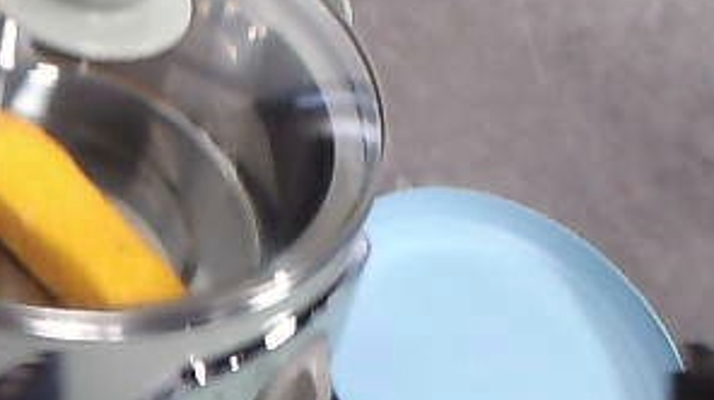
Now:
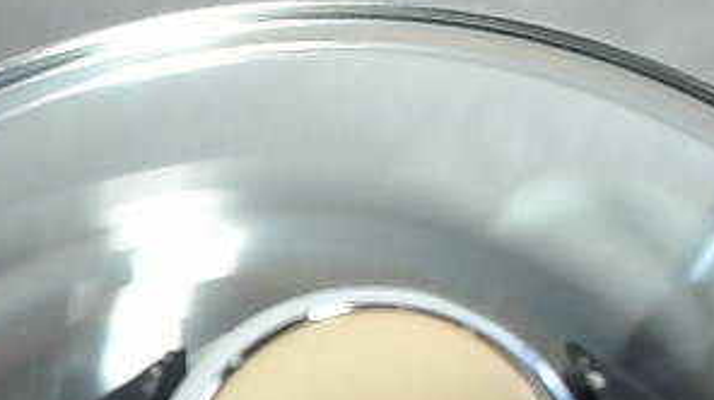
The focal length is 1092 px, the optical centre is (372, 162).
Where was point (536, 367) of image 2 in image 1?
moved
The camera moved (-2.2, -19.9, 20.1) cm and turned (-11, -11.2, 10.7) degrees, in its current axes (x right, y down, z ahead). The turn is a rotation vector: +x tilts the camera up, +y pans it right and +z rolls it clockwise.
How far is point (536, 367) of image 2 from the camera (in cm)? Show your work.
Match in image 1: it moved, so can't triangulate
Depth ≈ 10.5 cm
